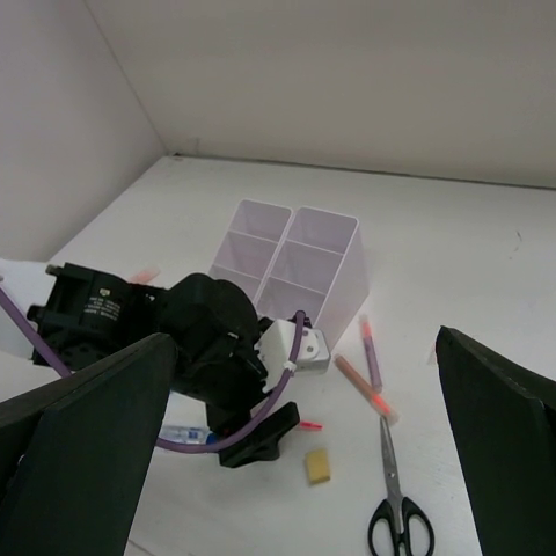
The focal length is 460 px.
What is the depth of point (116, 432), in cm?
10.6
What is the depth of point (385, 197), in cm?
81.8
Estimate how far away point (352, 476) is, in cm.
49.5
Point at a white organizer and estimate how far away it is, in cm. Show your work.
Location: (301, 261)
Endpoints: (229, 229), (366, 294)
Size in pixels = √((366 − 229)² + (294 − 229)²) = 152 px
Real size ≈ 21.6 cm
Distance from the camera = focal length × real size ÷ size in pixels = 460 × 21.6 ÷ 152 = 65.4 cm
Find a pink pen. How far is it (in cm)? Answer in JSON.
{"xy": [368, 342], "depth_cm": 60.4}
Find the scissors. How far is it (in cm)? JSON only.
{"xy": [396, 510], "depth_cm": 45.8}
